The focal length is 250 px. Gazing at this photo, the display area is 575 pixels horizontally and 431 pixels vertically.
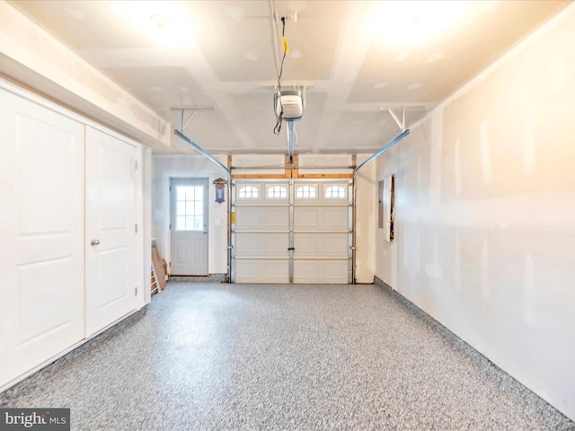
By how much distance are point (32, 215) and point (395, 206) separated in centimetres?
401

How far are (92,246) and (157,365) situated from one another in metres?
1.26

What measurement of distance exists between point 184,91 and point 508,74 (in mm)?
2643

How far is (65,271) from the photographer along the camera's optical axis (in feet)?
7.02

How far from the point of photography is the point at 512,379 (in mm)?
1776

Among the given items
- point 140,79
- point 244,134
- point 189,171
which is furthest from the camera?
point 189,171

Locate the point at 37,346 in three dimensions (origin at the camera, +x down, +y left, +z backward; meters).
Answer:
(0.98, 1.88, -1.91)

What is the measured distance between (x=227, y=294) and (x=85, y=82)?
3194 mm

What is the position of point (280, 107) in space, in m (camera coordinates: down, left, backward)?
(-0.96, 0.06, -2.25)

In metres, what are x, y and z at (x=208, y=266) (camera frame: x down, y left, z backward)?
(0.98, 1.52, -4.91)

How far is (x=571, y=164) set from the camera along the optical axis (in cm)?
141

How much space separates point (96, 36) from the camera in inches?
66.6

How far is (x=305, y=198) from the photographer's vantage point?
491 centimetres

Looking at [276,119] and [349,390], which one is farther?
[276,119]

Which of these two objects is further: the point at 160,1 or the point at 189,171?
the point at 189,171

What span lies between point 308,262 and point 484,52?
3.83 metres

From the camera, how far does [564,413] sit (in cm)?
146

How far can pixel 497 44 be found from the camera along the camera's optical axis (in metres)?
1.72

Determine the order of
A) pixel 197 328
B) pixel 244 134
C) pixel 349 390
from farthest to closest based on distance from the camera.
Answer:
pixel 244 134 → pixel 197 328 → pixel 349 390

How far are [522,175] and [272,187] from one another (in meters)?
3.73

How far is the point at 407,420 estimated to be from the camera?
60.6 inches

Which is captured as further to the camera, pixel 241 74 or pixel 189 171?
pixel 189 171

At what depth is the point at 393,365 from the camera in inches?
82.8
